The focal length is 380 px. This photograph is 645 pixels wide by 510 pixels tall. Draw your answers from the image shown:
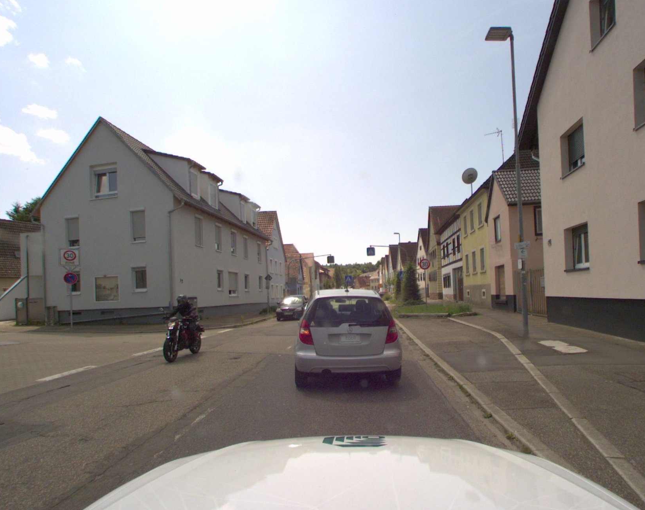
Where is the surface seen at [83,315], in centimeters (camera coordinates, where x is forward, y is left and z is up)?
(2217, 1335, -346)

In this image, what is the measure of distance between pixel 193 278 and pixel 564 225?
18574 mm

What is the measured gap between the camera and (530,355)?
24.3 ft

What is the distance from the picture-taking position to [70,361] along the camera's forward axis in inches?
376

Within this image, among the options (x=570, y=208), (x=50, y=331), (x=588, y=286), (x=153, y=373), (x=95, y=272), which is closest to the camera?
(x=153, y=373)

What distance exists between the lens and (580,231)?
10.8 m

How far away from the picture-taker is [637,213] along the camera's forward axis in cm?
781

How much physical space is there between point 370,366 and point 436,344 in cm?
503

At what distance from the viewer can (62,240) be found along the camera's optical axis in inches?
902

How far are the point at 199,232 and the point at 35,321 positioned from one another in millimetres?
10716

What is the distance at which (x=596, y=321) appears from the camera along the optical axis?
942 cm

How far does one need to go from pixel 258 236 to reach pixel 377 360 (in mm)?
28639

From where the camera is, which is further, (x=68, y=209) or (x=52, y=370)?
(x=68, y=209)

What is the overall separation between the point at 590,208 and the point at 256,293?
26.6 meters

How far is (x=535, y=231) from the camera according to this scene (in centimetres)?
1770

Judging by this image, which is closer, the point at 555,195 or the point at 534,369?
the point at 534,369

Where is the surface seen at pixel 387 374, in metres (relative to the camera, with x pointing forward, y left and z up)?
(6.11, -1.09, -1.97)

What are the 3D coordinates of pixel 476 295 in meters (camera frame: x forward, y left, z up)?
(25.47, -10.68, -2.79)

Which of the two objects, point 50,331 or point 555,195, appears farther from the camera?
point 50,331

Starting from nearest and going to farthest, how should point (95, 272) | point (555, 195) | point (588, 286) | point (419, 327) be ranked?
1. point (588, 286)
2. point (555, 195)
3. point (419, 327)
4. point (95, 272)

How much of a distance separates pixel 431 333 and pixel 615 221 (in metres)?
6.12

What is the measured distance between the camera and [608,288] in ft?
29.1

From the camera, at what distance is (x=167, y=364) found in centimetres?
836
